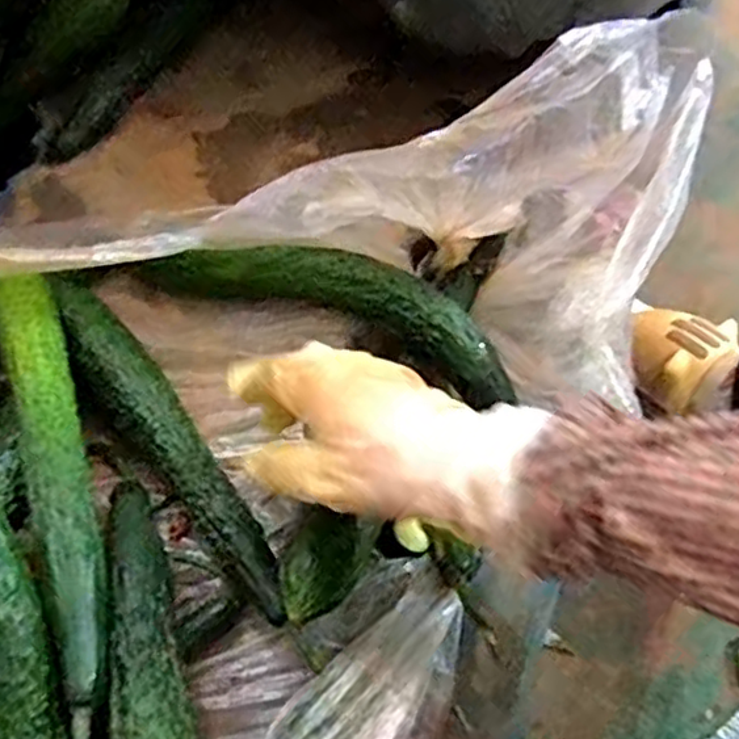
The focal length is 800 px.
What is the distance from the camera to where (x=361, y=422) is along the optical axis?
330 millimetres

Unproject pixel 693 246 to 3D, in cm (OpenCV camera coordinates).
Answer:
(28.4, -10.8, 70.8)

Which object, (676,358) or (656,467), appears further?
(676,358)

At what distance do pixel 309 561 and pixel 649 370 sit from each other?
1.019ft

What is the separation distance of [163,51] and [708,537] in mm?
479

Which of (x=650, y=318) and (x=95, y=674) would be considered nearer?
(x=95, y=674)

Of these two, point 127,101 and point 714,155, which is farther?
point 714,155

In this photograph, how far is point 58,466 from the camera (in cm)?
38.2

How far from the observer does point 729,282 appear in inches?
27.54

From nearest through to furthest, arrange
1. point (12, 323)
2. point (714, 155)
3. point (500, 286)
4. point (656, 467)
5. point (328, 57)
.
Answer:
point (656, 467)
point (12, 323)
point (500, 286)
point (328, 57)
point (714, 155)

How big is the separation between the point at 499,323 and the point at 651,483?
0.728ft

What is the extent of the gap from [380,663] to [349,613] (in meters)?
0.044

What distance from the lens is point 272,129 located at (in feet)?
1.926

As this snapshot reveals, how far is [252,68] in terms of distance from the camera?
1.895 feet

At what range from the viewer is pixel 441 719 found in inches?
15.56

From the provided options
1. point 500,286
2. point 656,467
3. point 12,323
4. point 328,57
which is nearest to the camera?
point 656,467

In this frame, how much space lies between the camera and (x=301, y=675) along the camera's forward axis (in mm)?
400

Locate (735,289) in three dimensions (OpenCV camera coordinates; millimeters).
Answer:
(315, -69, 697)

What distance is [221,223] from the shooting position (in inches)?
16.81

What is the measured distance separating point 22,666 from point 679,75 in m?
0.490

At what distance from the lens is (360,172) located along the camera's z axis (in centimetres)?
40.3

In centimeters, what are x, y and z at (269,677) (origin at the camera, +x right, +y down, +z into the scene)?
(-5.0, 15.3, 40.0)

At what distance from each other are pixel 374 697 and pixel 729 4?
794mm
